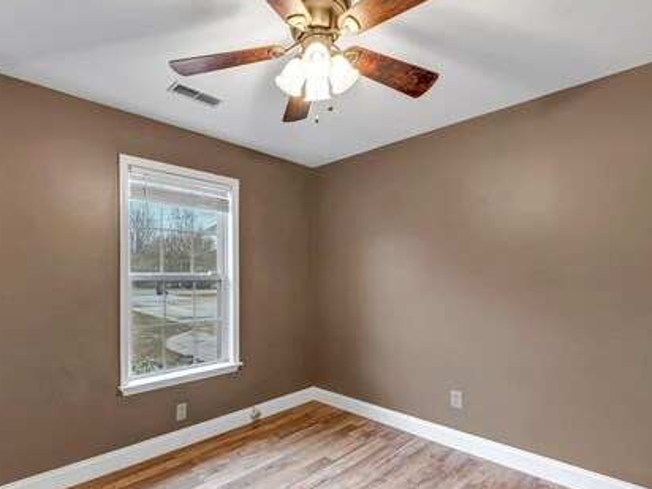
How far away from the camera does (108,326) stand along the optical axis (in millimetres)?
2337

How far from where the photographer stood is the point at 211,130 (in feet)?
9.71

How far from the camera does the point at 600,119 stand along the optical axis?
8.31ft

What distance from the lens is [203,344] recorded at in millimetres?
2971

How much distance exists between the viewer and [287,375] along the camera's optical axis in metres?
3.53

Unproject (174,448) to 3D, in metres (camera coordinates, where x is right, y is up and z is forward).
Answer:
(-1.14, -1.53, 2.55)

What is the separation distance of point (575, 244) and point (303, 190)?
91.1 inches

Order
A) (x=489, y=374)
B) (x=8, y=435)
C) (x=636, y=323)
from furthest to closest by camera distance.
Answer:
(x=489, y=374)
(x=636, y=323)
(x=8, y=435)

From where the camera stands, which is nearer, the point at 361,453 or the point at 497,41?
the point at 497,41

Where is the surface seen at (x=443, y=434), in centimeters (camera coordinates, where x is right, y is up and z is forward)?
(88, -149, 293)

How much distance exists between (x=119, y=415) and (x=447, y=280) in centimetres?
260

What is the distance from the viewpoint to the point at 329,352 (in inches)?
147

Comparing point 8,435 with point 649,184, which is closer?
point 8,435

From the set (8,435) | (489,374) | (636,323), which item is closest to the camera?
(8,435)

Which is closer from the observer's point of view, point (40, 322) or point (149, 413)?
point (40, 322)

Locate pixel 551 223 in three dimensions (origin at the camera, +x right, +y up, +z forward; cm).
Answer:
(142, 11, 266)

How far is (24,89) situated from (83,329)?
4.91 feet

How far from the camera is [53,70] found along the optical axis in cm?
203

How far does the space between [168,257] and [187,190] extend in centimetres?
55

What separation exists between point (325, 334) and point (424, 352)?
1.05 metres

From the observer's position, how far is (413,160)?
3.31 m

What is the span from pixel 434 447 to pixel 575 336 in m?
1.26

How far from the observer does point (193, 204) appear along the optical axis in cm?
293
